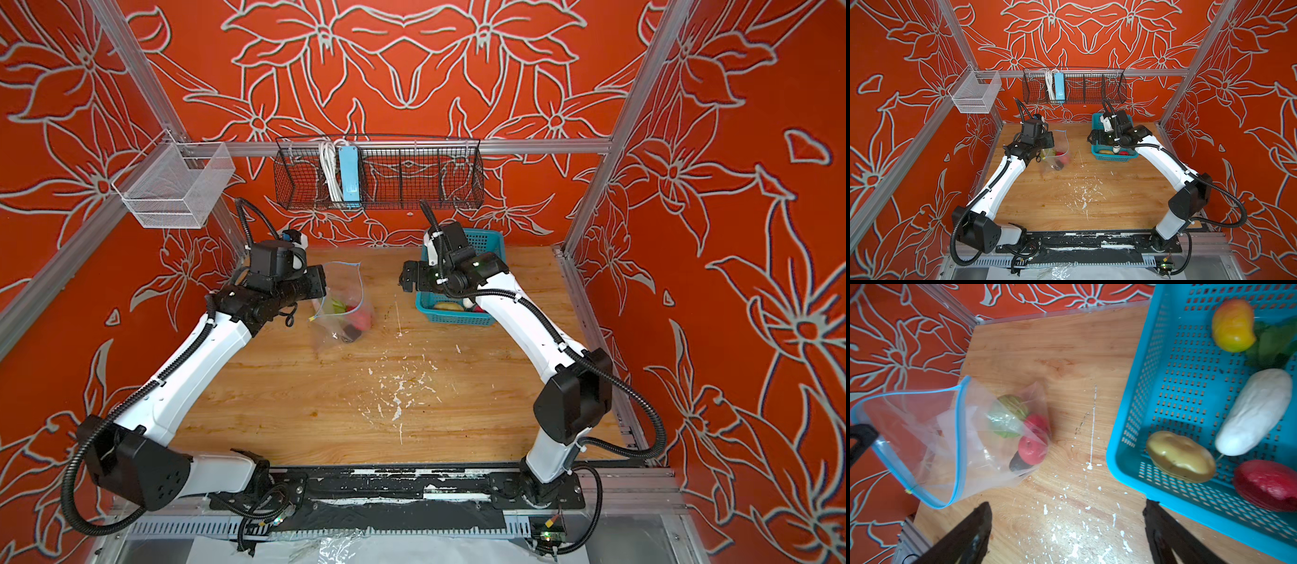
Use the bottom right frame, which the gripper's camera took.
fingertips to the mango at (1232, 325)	right by 10.2 inches, then up by 3.9 inches, then forward by 8.5 inches
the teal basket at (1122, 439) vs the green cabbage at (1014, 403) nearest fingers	the teal basket
